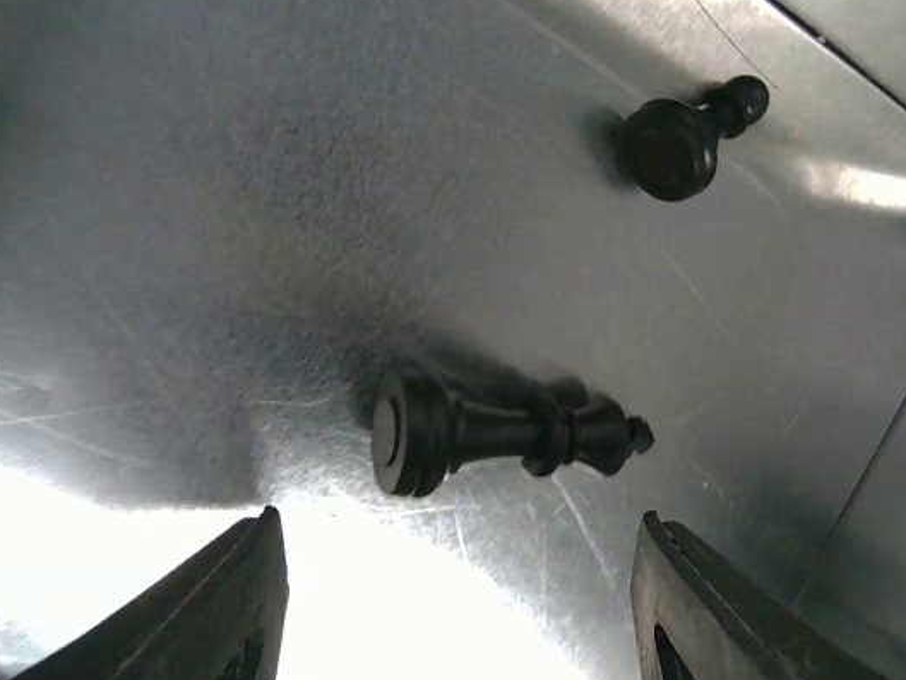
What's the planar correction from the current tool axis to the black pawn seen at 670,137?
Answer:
You'd move 0.032 m right and 0.052 m up.
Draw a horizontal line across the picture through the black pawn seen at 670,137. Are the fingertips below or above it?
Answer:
The fingertips appear below the black pawn seen at 670,137 in the picture.
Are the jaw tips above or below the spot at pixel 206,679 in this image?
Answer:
The jaw tips appear above the spot at pixel 206,679 in the image.
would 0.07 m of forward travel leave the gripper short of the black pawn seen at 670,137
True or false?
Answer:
false
